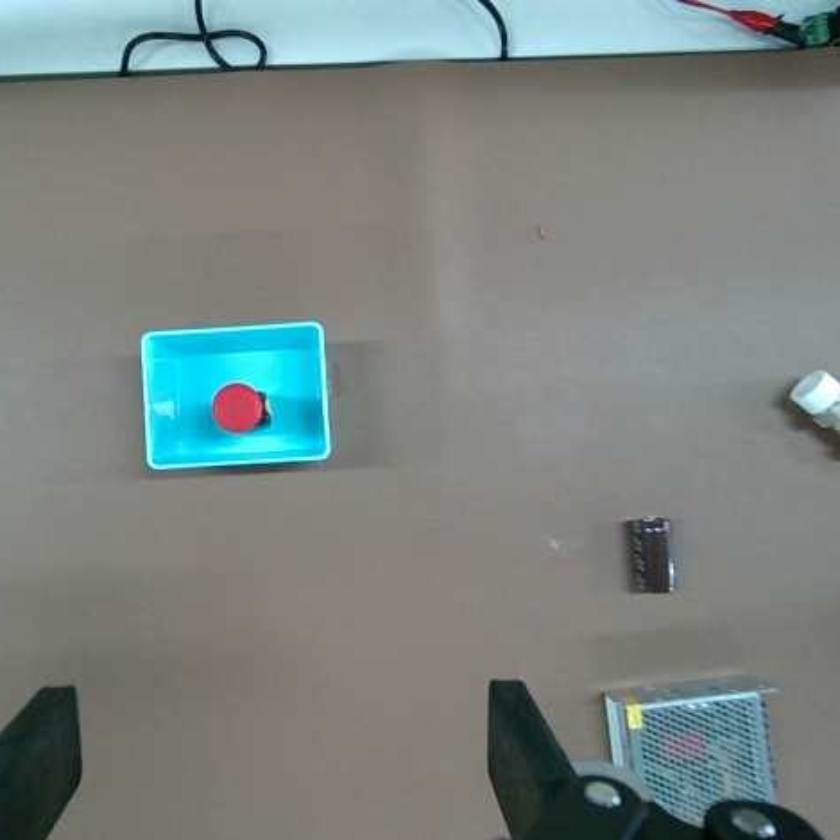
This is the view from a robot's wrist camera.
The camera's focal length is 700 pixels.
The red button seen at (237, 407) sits 53.6 cm from the camera.
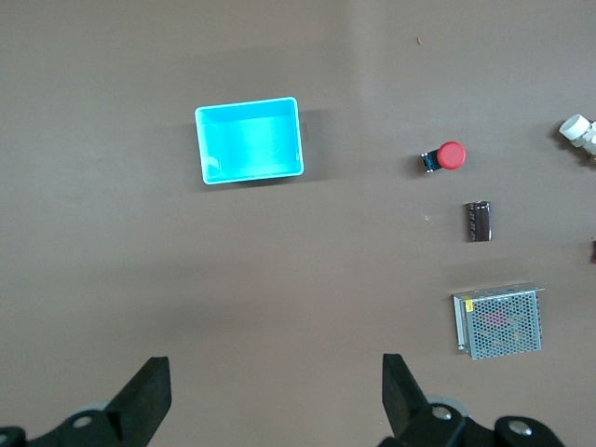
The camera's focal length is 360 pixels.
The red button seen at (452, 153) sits 49.3 cm from the camera.
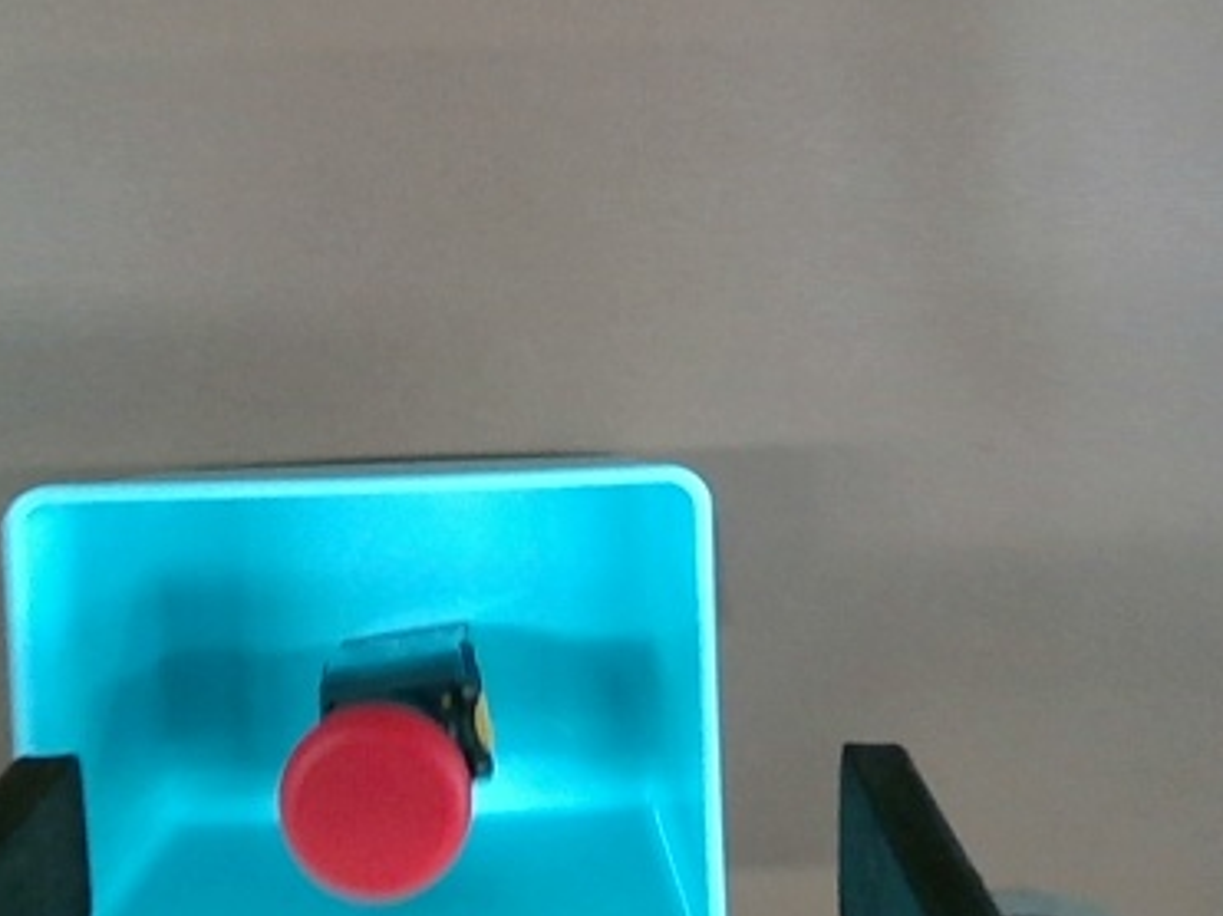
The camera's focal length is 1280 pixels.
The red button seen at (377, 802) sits 25.1 cm from the camera.
